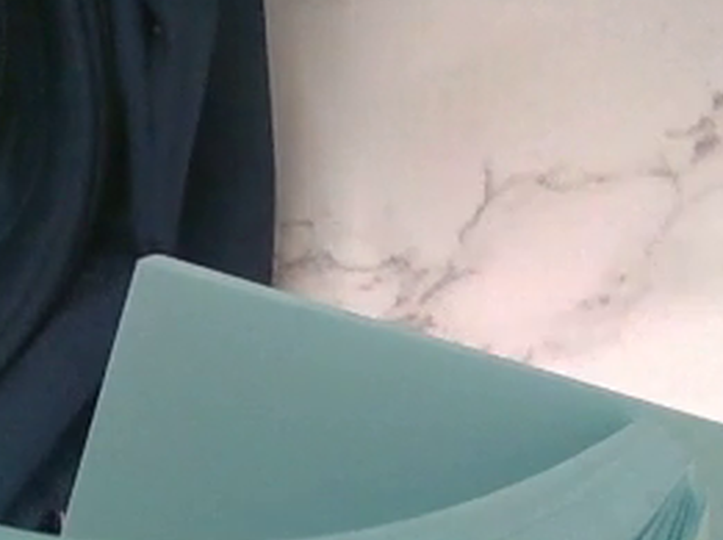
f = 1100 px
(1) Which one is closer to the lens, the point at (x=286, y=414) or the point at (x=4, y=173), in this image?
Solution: That's the point at (x=286, y=414).
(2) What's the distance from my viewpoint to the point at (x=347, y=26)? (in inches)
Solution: The depth is 10.7 inches.
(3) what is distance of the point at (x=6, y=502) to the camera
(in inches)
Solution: Its depth is about 9.0 inches.
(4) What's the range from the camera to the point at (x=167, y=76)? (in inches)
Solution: Looks like 9.1 inches.
